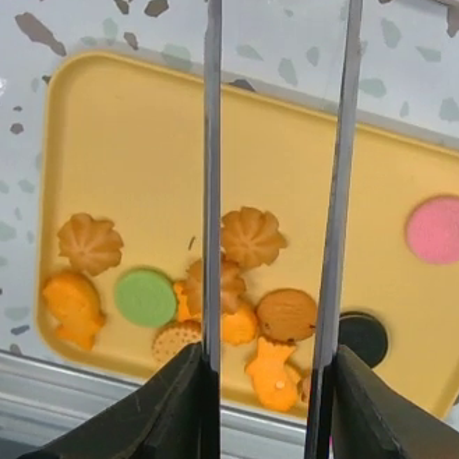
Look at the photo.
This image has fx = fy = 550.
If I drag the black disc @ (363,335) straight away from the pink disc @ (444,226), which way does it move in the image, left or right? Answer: left
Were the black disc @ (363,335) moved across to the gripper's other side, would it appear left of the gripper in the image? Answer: yes
